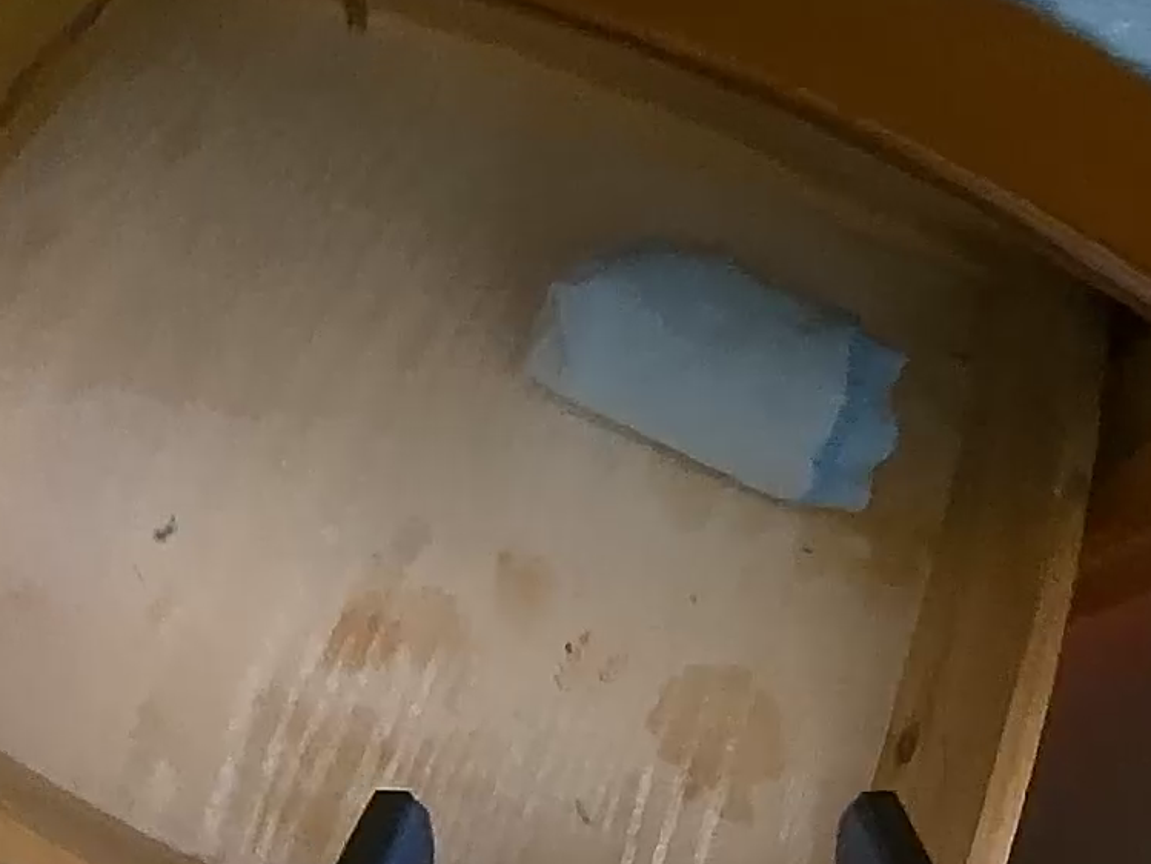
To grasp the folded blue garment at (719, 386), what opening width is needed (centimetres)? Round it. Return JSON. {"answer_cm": 5}
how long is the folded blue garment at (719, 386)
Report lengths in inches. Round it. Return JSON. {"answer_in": 4}
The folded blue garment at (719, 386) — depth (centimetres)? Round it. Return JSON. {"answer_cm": 23}
